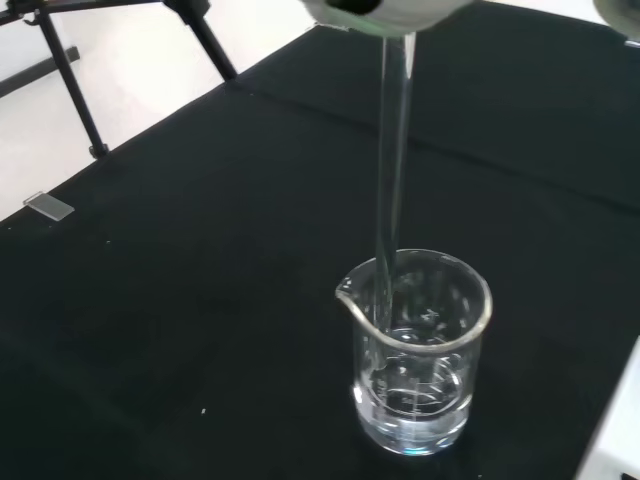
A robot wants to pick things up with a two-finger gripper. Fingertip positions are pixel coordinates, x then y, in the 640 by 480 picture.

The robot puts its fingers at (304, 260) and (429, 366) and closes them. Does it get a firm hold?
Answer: No

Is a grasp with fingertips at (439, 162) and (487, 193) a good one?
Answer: No

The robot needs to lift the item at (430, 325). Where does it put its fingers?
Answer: [[366, 220], [510, 317]]

